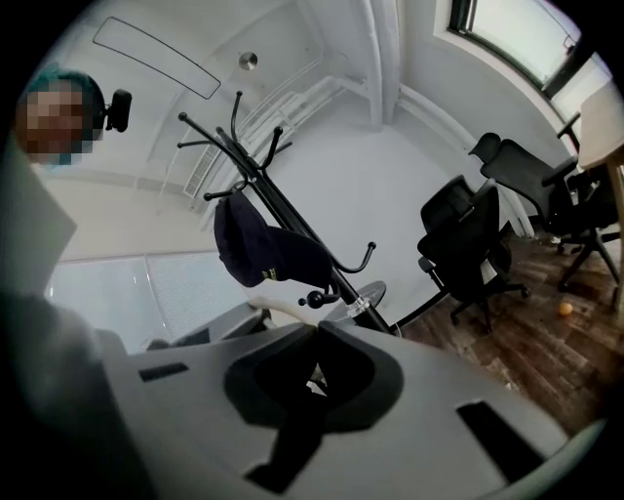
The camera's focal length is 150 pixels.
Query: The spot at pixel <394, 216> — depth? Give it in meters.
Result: The depth is 1.462 m.
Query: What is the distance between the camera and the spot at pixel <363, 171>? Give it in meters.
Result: That's 1.553 m.
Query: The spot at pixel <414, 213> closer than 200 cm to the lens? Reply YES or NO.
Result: YES
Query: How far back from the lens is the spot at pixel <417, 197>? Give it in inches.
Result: Somewhere near 53.3 in.
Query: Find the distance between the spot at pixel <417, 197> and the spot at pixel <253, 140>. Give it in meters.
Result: That's roughly 2.039 m.
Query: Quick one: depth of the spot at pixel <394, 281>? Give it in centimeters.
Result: Close to 149.0 cm.
